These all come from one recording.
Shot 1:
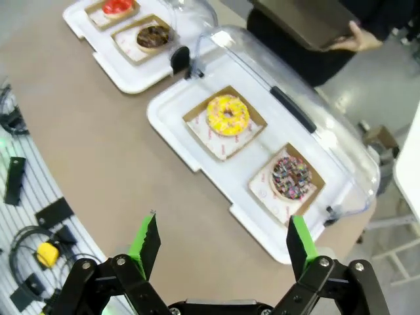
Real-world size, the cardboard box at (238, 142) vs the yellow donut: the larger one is the cardboard box.
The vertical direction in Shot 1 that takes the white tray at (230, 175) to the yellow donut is up.
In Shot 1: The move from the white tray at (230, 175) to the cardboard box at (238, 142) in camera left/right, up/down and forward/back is 1.8 cm to the right, 7.1 cm up and 2.7 cm forward.
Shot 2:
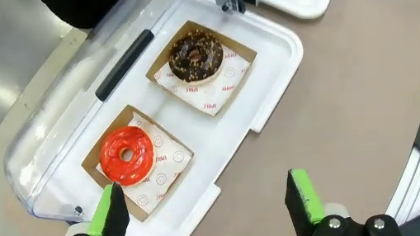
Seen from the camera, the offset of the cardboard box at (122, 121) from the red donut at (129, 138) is 1.4 cm to the left, 2.3 cm up and 2.4 cm forward.
